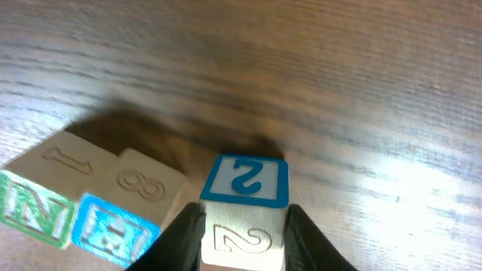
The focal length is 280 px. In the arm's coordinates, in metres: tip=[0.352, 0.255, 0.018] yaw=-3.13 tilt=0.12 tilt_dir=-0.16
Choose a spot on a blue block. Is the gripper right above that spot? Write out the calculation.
Blue block: pixel (247, 181)
Where the gripper would land: (241, 218)
Gap right in the image ≈ 0.001 m
Gap up in the image ≈ 0.011 m
Image right, in the arm's axes = (cos(yaw), sin(yaw)) = (cos(-3.13), sin(-3.13)) = (-1.000, -0.012)
Image up, in the arm's axes = (-sin(yaw), cos(yaw)) = (0.012, -1.000)
Move = gap right × image right + gap up × image up = 0.001 × (-1.000, -0.012) + 0.011 × (0.012, -1.000) = (-0.001, -0.011) m
Goal = tip + move = (0.352, 0.255) + (-0.001, -0.011) = (0.351, 0.244) m
Distance to move = √((-0.001)² + (-0.011)²) = 0.011 m
Lined up (within 0.02 m)? 0.011 < 0.02, so yes
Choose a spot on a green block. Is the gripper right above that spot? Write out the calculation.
Green block: pixel (35, 210)
Where the gripper would land: (241, 218)
Gap right in the image ≈ -0.078 m
Gap up in the image ≈ -0.003 m
Image right, in the arm's axes = (cos(yaw), sin(yaw)) = (cos(-3.13), sin(-3.13)) = (-1.000, -0.012)
Image up, in the arm's axes = (-sin(yaw), cos(yaw)) = (0.012, -1.000)
Move = gap right × image right + gap up × image up = -0.078 × (-1.000, -0.012) + (-0.003) × (0.012, -1.000) = (0.078, 0.004) m
Goal = tip + move = (0.352, 0.255) + (0.078, 0.004) = (0.430, 0.259) m
Distance to move = √(0.078² + 0.004²) = 0.078 m
Lined up (within 0.02 m)? 0.078 ≥ 0.02, so no
